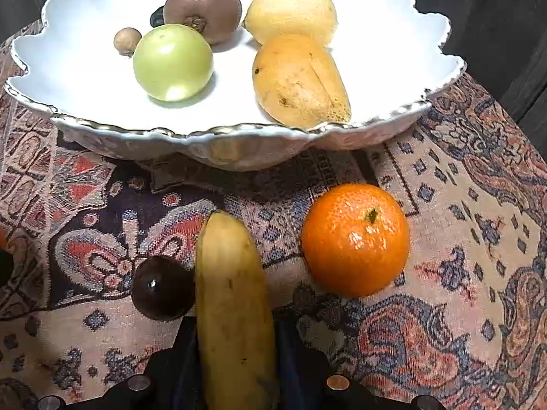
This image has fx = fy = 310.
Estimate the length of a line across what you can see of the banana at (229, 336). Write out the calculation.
True span ≈ 2.8 cm
Edges: (198, 340), (274, 332)
Span in pixels = sqrt((274 - 198)^2 + (340 - 332)^2) = 76 px
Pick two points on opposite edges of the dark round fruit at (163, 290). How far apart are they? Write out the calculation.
True span ≈ 2.7 cm
Edges: (163, 255), (163, 320)
Span in pixels = 320 - 255 = 65 px
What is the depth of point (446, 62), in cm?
11.1
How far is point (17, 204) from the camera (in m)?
0.154
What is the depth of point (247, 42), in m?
0.194
